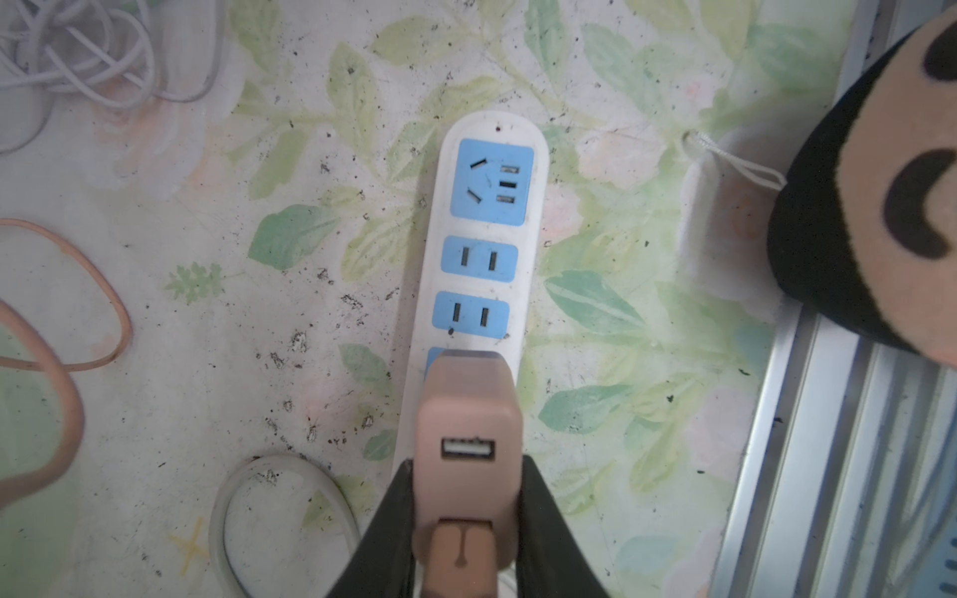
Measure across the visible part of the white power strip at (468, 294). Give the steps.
True size ≈ 5.0 cm
Opposite edges: (419, 287), (528, 303)
Apparent size = sqrt((528 - 419)^2 + (303 - 287)^2) = 110 px
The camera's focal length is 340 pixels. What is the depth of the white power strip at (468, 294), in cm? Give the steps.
Distance = focal length * true size / apparent size = 340 * 5.0 / 110 = 15.5 cm
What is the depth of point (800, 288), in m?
0.146
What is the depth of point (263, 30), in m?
0.189
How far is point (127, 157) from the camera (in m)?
0.195
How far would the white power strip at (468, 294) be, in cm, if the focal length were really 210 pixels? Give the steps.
Distance = focal length * true size / apparent size = 210 * 5.0 / 110 = 9.5 cm
